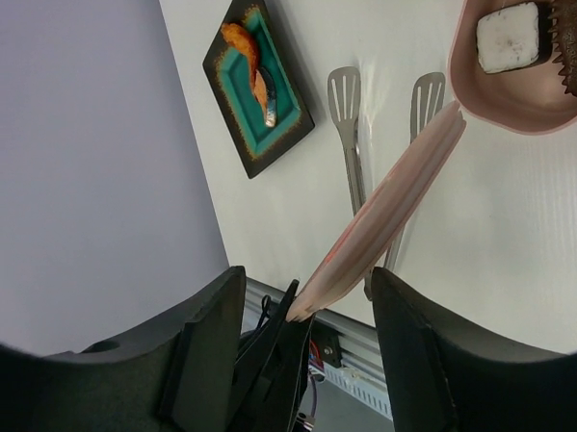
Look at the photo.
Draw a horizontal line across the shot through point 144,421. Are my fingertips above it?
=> Yes.
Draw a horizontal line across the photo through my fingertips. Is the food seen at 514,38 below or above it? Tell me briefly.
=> The food seen at 514,38 appears above the fingertips in the photo.
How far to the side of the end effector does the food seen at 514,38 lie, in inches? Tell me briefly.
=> 5.4 inches to the right, roughly.
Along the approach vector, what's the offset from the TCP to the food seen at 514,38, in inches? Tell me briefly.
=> 6.8 inches more.
